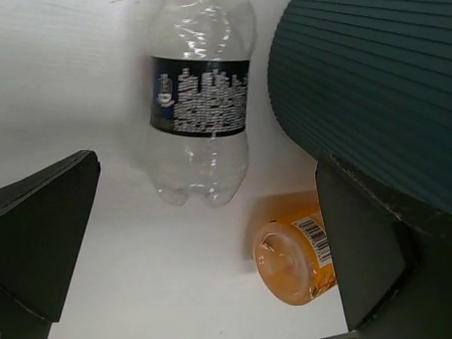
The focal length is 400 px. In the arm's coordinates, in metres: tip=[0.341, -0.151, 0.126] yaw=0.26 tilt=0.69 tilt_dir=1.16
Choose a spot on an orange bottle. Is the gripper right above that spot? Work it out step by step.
Orange bottle: pixel (297, 248)
Where the gripper would land: (128, 85)
Gap right in the image ~ 0.100 m
Gap up in the image ~ -0.123 m
Image right, in the arm's axes = (cos(yaw), sin(yaw)) = (cos(0.26), sin(0.26)) = (0.966, 0.257)
Image up, in the arm's axes = (-sin(yaw), cos(yaw)) = (-0.257, 0.966)
Move = gap right * image right + gap up * image up = 0.100 * (0.966, 0.257) + (-0.123) * (-0.257, 0.966) = (0.128, -0.093) m
New position = tip + move = (0.341, -0.151) + (0.128, -0.093) = (0.469, -0.244) m
Length of the move = sqrt(0.128**2 + (-0.093)**2) = 0.158 m
Lined up (within 0.02 m)? 0.158 >= 0.02, so no
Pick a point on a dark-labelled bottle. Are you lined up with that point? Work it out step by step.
Dark-labelled bottle: pixel (201, 98)
Where the gripper would land: (128, 85)
Gap right in the image ~ 0.024 m
Gap up in the image ~ 0.005 m (measured parallel to the ground, though from here the point appears below the landing spot)
Image right, in the arm's axes = (cos(yaw), sin(yaw)) = (cos(0.26), sin(0.26)) = (0.966, 0.257)
Image up, in the arm's axes = (-sin(yaw), cos(yaw)) = (-0.257, 0.966)
Move = gap right * image right + gap up * image up = 0.024 * (0.966, 0.257) + 0.005 * (-0.257, 0.966) = (0.022, 0.011) m
New position = tip + move = (0.341, -0.151) + (0.022, 0.011) = (0.363, -0.140) m
Length of the move = sqrt(0.022**2 + 0.011**2) = 0.025 m
Lined up (within 0.02 m)? 0.025 >= 0.02, so no
